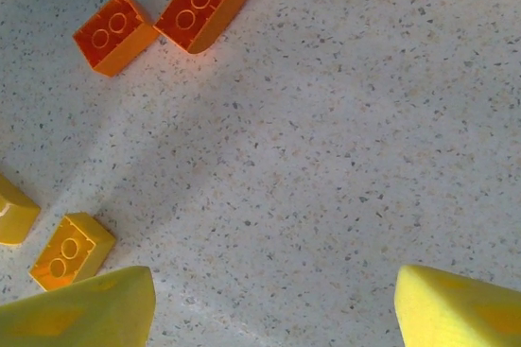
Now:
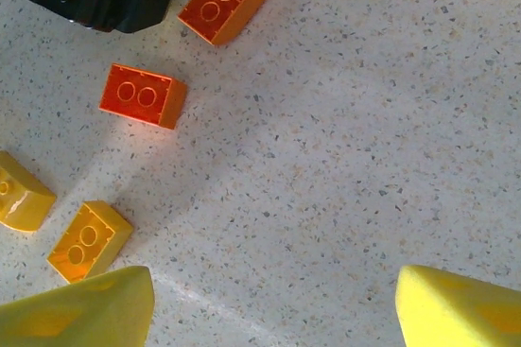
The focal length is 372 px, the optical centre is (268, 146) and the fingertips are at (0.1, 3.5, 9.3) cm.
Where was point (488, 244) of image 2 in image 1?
[470, 250]
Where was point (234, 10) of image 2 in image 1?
[209, 18]
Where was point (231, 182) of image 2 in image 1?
[211, 191]
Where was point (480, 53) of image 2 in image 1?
[459, 54]
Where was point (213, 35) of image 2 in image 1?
[188, 43]
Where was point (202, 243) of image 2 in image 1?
[184, 253]
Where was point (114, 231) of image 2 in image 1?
[95, 243]
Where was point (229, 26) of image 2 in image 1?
[204, 34]
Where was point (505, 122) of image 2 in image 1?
[485, 124]
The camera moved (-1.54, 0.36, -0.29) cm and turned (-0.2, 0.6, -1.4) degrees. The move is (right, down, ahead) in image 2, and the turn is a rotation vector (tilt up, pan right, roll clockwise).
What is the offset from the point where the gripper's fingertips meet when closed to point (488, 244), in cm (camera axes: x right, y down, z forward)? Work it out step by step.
Same point in image 1: (470, 250)
Lens distortion: small
With the camera's turn undone = (470, 250) rotated by (0.2, -0.6, 1.4) degrees = (462, 253)
Parallax in x = 462 − 488 = -26 px
Pixels from centre = 462 − 268 = 194 px
Depth = (focal length × move right − pixels from centre × move ahead) / parallax = (372 × (-1.54) − 194 × (-0.29)) / (-26) = (-572.88 − (-56.26)) / (-26) = -516.62 / (-26) = 19.9 cm
Right of the camera ≈ 12.0 cm
Down from the camera ≈ 5.3 cm
From the fingertips = (right, down, depth) − fingertips = (12.0, 5.3, 19.9) − (0.1, 3.5, 9.3) = (11.9, 1.8, 10.6) cm
Between the fingers? no
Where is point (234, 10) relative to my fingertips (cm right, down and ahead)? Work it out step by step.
Same point in image 1: (209, 18)
Lens distortion: small
With the camera's turn undone = (209, 18) rotated by (0.2, -0.6, 1.4) degrees = (208, 15)
Parallax in x = 208 − 234 = -26 px
Pixels from centre = 208 − 268 = -60 px
Depth = (focal length × move right − pixels from centre × move ahead) / parallax = (372 × (-1.54) − (-60) × (-0.29)) / (-26) = (-572.88 − 17.4) / (-26) = -590.28 / (-26) = 22.7 cm
Right of the camera = (x − centre x) × depth / focal length = (234 − 268) × 22.7 / 372 = -2.1 cm
Down from the camera = (y − centre y) × depth / focal length = (10 − 146) × 22.7 / 372 = -8.3 cm
From the fingertips = (right, down, depth) − fingertips = (-2.1, -8.3, 22.7) − (0.1, 3.5, 9.3) = (-2.2, -11.8, 13.4) cm
Between the fingers? no
